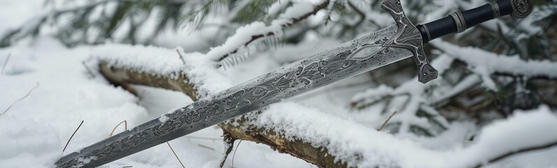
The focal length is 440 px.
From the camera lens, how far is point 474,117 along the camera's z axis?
188 centimetres

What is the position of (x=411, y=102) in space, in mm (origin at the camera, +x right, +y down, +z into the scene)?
(521, 73, 1712)

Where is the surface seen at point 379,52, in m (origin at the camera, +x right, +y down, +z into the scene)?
(0.26, -0.08, 1.13)

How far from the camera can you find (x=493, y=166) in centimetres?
124

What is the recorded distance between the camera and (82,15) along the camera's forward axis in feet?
7.88

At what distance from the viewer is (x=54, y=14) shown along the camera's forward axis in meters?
2.41

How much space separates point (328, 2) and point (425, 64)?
418 millimetres

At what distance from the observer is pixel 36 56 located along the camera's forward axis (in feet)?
6.70

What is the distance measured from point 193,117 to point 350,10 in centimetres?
117

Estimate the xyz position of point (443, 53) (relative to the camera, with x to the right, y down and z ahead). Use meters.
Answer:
(0.66, -0.12, 1.74)

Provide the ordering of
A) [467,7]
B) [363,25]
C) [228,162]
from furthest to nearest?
1. [363,25]
2. [467,7]
3. [228,162]

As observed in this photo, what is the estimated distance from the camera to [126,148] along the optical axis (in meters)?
1.17

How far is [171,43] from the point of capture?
293 centimetres

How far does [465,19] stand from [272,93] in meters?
0.53

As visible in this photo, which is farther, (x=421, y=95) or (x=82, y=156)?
(x=421, y=95)

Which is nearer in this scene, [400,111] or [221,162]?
[221,162]

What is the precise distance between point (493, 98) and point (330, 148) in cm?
89

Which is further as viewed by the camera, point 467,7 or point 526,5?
point 467,7

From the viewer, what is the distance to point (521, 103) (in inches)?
67.2

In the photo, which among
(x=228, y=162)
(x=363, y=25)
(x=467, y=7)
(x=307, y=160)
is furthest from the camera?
(x=363, y=25)

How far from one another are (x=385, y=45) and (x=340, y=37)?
126 centimetres

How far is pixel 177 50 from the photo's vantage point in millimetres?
1434

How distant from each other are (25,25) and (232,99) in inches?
71.3
